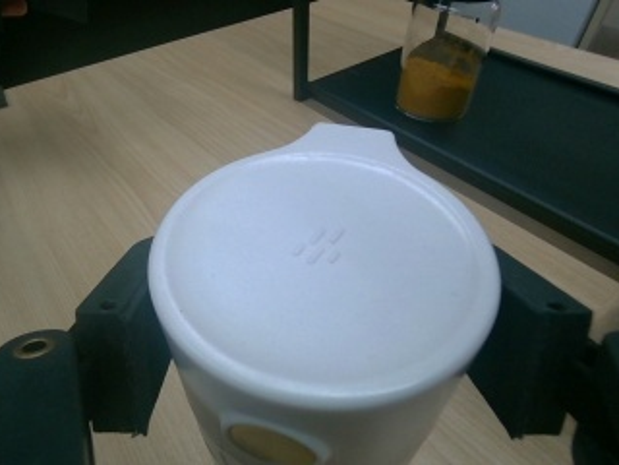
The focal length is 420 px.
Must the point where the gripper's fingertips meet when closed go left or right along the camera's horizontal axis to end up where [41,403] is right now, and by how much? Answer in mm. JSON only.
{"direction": "left", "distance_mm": 34}

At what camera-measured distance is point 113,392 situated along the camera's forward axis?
0.07m

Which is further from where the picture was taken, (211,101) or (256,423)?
(211,101)

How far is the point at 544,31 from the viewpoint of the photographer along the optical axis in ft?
5.04

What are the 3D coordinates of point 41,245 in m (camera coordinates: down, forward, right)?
(0.008, 0.268, -0.181)

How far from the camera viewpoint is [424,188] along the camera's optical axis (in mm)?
88

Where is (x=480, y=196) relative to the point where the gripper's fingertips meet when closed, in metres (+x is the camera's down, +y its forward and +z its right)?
(-0.033, 0.207, 0.126)

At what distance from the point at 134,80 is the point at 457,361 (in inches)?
18.48

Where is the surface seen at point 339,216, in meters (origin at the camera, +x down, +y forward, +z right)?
(-0.003, 0.082, 0.006)

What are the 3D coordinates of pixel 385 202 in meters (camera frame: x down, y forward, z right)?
(-0.006, 0.085, 0.015)

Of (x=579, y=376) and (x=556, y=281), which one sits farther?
(x=556, y=281)

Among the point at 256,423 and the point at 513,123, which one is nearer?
the point at 256,423

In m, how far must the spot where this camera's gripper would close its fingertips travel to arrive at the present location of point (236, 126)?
0.29

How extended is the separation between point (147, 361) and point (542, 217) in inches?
11.59

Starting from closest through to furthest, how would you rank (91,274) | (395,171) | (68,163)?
(395,171)
(91,274)
(68,163)

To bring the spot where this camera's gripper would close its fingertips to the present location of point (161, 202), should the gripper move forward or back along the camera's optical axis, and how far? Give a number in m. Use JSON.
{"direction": "forward", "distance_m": 0.189}

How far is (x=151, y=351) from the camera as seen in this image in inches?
3.04

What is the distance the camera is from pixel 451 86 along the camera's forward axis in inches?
13.86

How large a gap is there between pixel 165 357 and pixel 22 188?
304 millimetres

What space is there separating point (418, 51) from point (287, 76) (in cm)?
16.0

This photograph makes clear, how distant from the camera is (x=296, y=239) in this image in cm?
7.8

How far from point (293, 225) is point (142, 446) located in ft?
0.53

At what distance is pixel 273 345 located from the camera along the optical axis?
0.06 metres

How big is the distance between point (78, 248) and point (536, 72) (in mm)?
458

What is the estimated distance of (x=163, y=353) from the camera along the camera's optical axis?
8.3 cm

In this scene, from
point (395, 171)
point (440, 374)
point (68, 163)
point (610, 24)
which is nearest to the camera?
point (440, 374)

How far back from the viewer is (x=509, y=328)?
0.257ft
